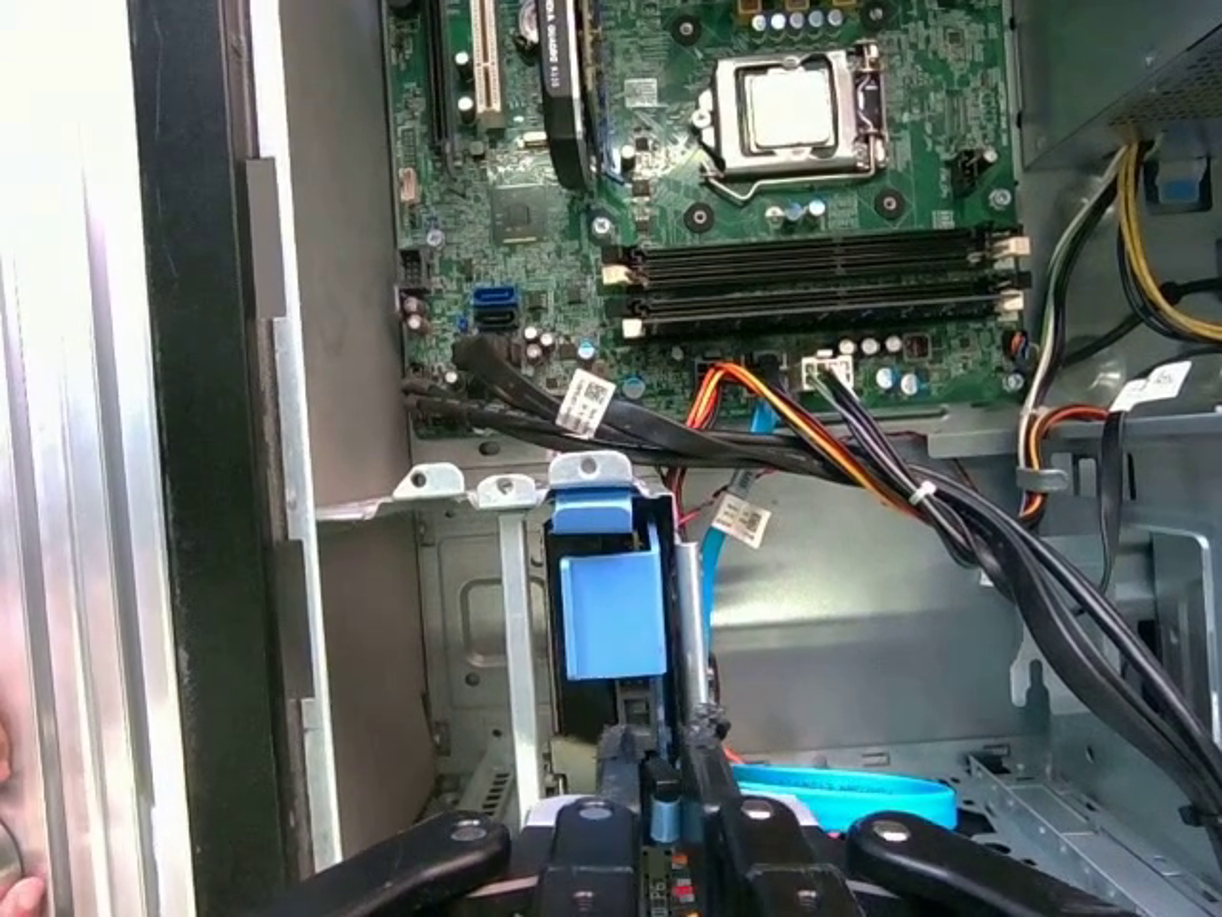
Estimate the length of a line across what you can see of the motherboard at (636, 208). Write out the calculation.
Real span ~ 24.4 cm
Opposite edges: (398, 208), (1014, 208)
Apparent span = 1014 - 398 = 616 px
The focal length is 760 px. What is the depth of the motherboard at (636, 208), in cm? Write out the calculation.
Distance from the camera = focal length * real span / apparent span = 760 * 24.4 / 616 = 30.1 cm
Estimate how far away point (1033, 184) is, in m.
0.305
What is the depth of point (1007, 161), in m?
0.296
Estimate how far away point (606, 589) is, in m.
0.161
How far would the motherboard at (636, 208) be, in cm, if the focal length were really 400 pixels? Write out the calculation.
Distance from the camera = focal length * real span / apparent span = 400 * 24.4 / 616 = 15.8 cm
